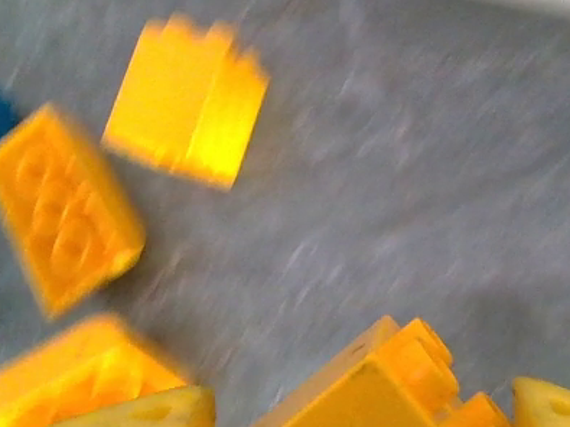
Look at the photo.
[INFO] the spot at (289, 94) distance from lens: 19.7 cm
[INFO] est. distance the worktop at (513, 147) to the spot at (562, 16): 4.6 cm
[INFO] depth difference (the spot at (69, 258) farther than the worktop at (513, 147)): 2.7 cm
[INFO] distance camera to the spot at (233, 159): 19.3 cm
